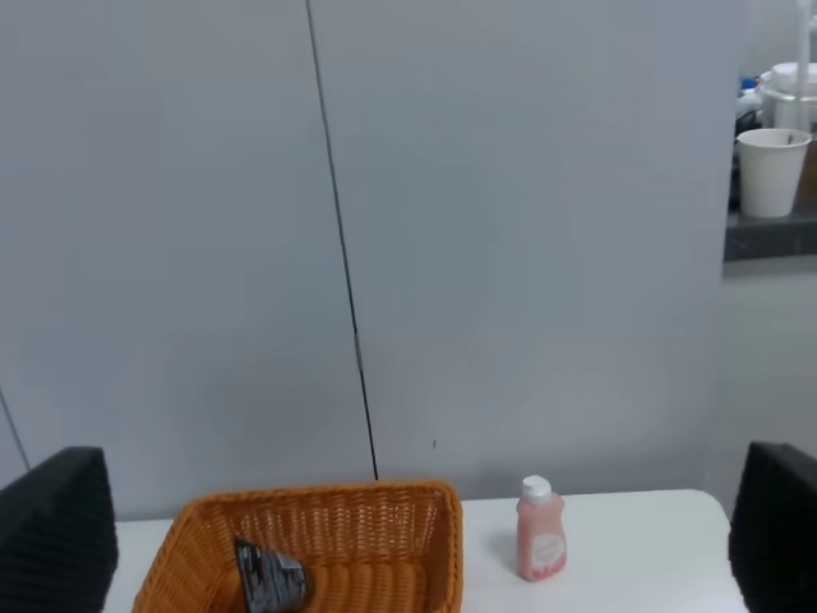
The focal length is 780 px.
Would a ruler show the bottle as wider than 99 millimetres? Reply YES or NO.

NO

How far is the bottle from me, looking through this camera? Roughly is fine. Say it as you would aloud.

seven hundred fifty-two millimetres

